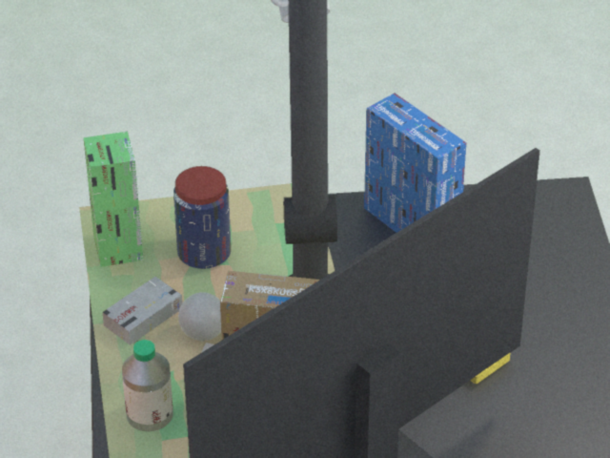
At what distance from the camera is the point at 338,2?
508.4 centimetres

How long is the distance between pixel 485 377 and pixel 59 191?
6.457 feet

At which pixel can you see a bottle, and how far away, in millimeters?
(147, 388), 2631 millimeters

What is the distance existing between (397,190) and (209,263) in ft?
1.023

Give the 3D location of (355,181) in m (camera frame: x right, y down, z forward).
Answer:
(0.121, -0.112, 4.539)

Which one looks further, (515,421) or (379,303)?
(515,421)

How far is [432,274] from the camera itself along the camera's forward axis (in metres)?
2.417

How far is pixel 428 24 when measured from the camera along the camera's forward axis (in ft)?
16.433

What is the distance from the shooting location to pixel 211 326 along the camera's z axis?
109.44 inches

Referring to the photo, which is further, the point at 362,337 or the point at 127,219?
the point at 127,219

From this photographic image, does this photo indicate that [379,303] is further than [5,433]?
No

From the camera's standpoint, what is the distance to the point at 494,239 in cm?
247.7

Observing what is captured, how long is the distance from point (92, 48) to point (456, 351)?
8.432ft

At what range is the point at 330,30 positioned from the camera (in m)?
4.992

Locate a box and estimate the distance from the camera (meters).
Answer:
(142, 310), 2.827 meters

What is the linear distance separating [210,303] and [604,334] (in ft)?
1.928

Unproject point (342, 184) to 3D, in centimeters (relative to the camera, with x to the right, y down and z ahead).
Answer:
(8.9, -10.5, 453.1)

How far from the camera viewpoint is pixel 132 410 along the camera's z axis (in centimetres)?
267.2

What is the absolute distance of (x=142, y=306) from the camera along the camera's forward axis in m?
2.833
